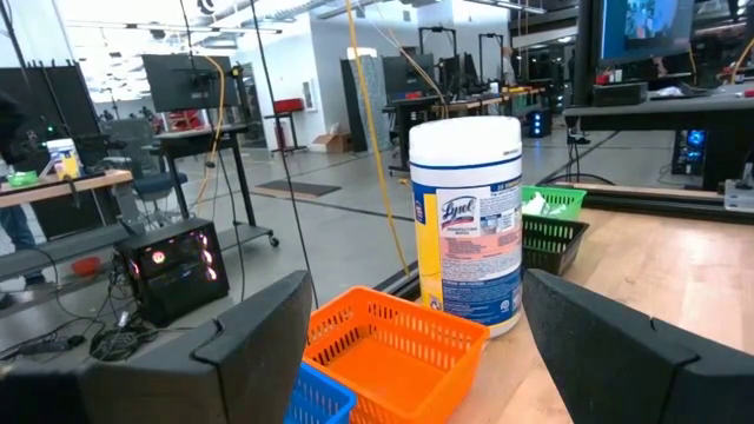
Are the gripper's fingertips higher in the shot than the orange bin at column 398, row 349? Yes.
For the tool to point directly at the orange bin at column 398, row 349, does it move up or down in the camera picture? Down.
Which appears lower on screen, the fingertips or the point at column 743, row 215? The fingertips.
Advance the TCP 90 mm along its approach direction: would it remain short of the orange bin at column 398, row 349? Yes.
